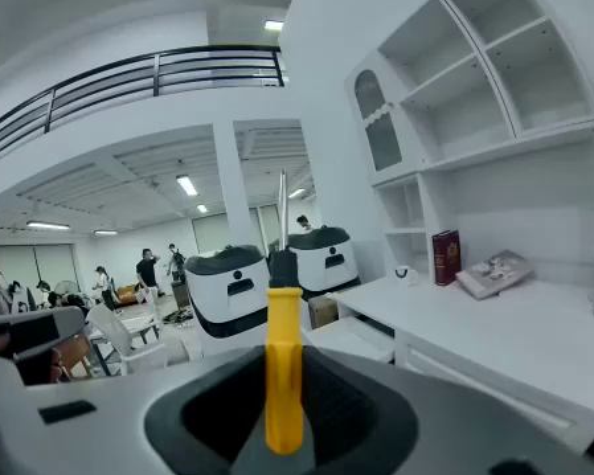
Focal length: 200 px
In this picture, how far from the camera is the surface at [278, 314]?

around 0.10 meters

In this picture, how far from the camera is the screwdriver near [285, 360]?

around 0.10 meters

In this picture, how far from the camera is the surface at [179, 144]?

around 2.51 meters

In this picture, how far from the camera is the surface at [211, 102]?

around 1.86 meters

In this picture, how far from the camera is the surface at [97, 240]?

around 4.12 meters

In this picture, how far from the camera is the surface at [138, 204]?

around 4.08 meters

